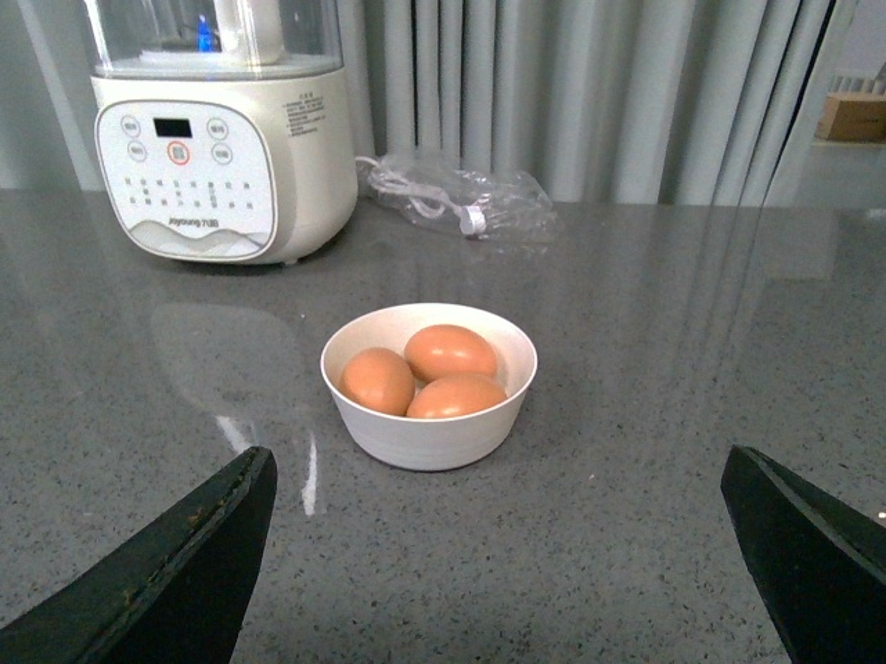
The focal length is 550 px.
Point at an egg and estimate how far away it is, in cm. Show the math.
Location: (457, 394)
Opposite edges: (411, 404), (500, 386)
Size in the image = sqrt((500 - 411)^2 + (404 - 386)^2) = 91 px
Real size ≈ 4.8 cm
Distance = focal length * real size / size in the image = 550 * 4.8 / 91 = 29.0 cm
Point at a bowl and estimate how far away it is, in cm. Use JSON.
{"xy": [407, 443], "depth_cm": 26.9}
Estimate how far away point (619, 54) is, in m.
0.643
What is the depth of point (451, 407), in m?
0.273
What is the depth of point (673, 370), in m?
0.376
